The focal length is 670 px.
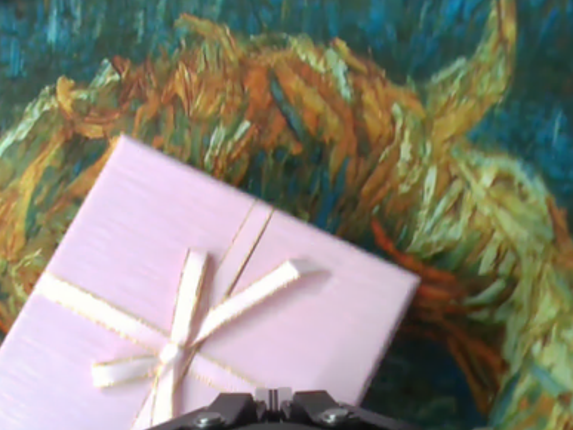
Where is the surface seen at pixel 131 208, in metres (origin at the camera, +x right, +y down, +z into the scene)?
(-0.071, -0.003, 0.305)

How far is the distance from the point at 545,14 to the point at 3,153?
310 mm

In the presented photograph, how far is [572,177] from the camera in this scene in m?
0.340

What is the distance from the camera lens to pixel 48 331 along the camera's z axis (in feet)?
0.957

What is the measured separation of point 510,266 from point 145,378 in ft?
0.621

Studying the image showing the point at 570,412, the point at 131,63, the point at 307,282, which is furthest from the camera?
the point at 131,63

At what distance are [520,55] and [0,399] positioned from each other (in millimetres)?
297

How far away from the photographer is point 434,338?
0.351m

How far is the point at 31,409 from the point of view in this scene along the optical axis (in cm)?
28.3

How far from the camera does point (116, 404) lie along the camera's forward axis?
0.292 meters

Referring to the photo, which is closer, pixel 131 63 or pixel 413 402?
pixel 413 402

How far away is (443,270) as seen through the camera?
0.351 m

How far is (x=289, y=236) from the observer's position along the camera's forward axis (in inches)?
11.61

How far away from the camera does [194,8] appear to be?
378 mm

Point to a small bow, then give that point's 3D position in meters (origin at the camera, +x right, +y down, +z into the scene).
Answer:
(171, 355), at (-0.051, 0.062, 0.295)

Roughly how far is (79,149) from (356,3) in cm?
17.7

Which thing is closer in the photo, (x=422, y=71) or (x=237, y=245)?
(x=237, y=245)

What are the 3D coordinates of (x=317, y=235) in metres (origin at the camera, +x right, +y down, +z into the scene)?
(0.014, 0.009, 0.293)
